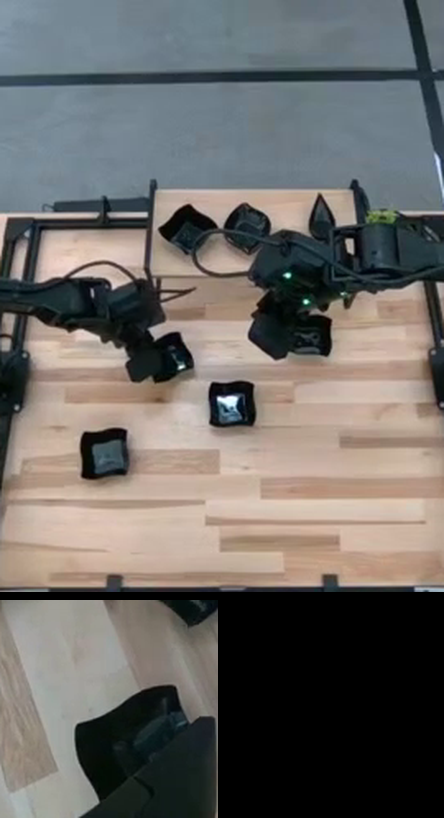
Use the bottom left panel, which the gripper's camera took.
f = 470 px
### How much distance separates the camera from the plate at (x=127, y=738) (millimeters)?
373 mm

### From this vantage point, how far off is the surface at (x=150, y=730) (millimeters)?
368 mm

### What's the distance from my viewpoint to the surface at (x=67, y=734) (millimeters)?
409 mm

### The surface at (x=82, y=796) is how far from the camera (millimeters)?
397 mm

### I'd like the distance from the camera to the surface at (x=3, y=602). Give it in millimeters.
446 mm

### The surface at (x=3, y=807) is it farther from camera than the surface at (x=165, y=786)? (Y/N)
Y

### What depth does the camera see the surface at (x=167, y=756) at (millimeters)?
84 mm

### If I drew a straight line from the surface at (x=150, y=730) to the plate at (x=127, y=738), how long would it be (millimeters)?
19 mm

